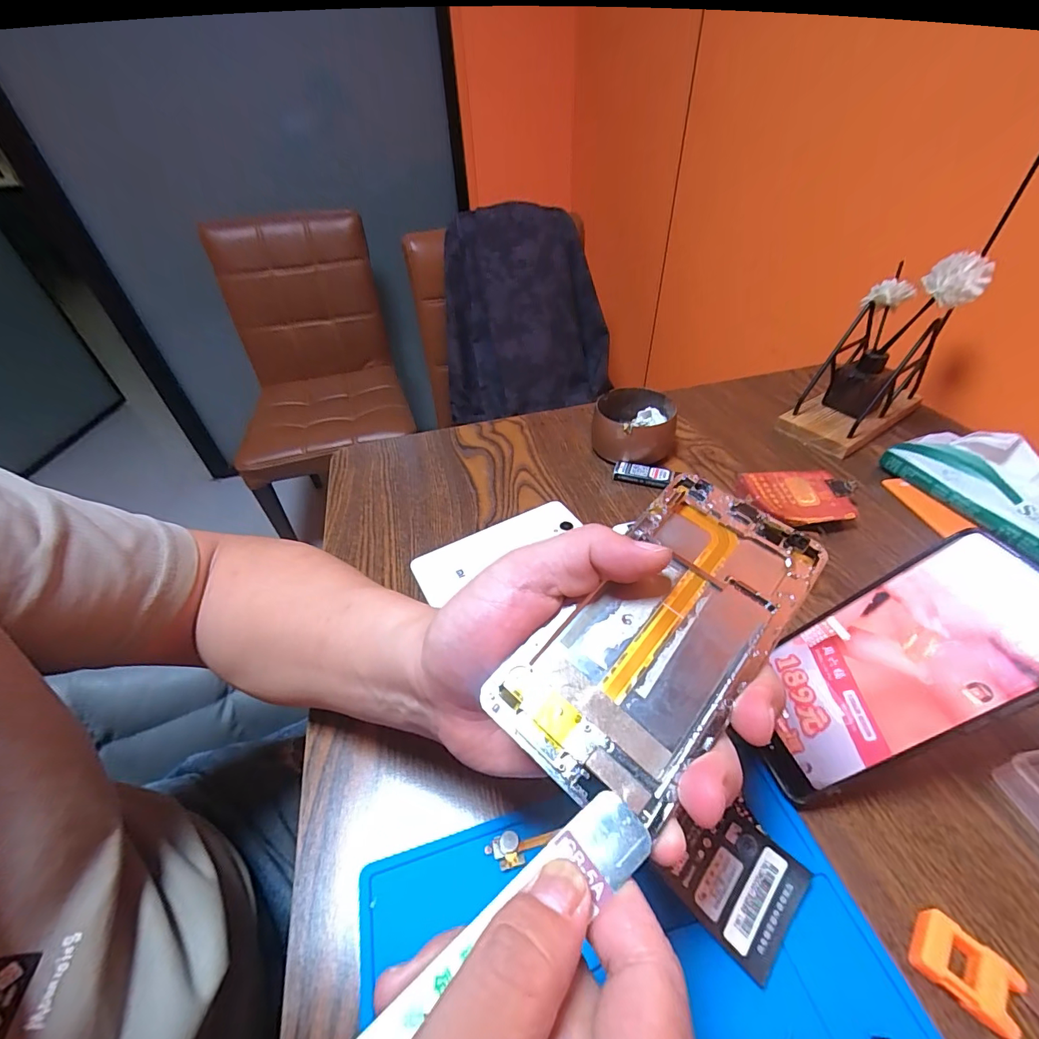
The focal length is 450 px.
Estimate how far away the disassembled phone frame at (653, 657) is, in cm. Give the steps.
Edges: (737, 498), (556, 783)
True size ≈ 13.0 cm
Apparent size = √((737 − 556)² + (783 − 498)²) = 338 px
Depth = focal length × true size / apparent size = 450 × 13.0 / 338 = 17.3 cm
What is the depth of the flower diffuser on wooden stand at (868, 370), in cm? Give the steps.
Edges: (964, 251), (823, 451)
True size ≈ 25.3 cm
Apparent size = √((964 − 823)² + (451 − 251)²) = 245 px
Depth = focal length × true size / apparent size = 450 × 25.3 / 245 = 46.5 cm
